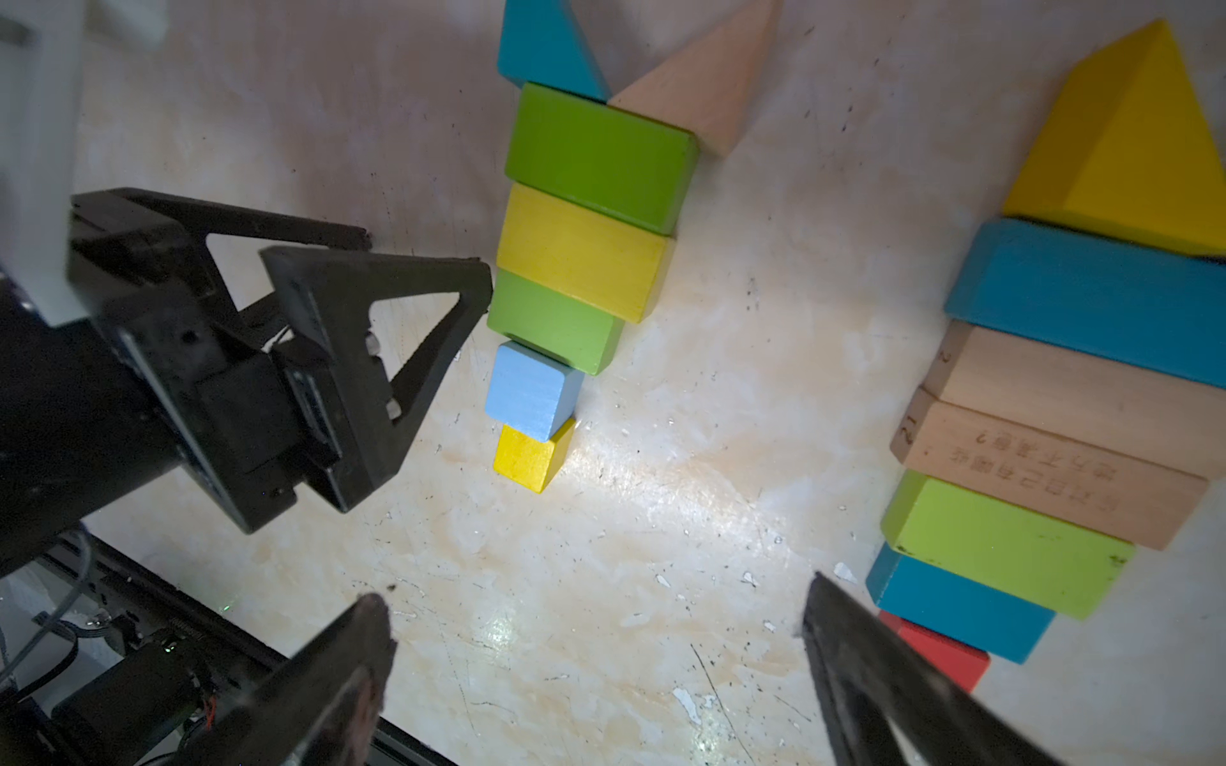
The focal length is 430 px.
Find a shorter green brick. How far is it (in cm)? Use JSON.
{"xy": [553, 324], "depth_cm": 16.8}
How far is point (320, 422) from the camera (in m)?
0.117
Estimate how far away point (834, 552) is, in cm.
18.0
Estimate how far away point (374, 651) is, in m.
0.087
